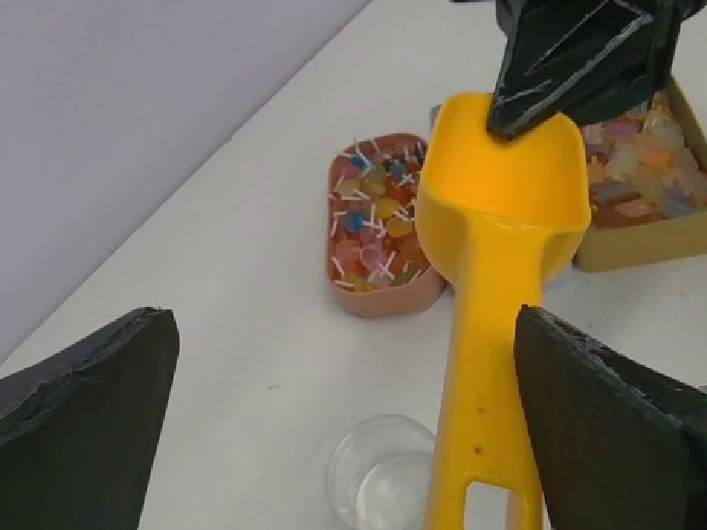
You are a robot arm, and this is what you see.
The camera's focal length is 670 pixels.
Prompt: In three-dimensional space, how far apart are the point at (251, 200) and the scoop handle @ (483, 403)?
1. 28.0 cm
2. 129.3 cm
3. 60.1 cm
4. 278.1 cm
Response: 3.

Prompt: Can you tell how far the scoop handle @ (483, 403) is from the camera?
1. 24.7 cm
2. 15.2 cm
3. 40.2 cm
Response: 2.

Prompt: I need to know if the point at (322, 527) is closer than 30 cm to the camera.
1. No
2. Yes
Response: 1.

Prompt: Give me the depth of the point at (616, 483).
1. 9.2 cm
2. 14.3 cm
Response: 1.

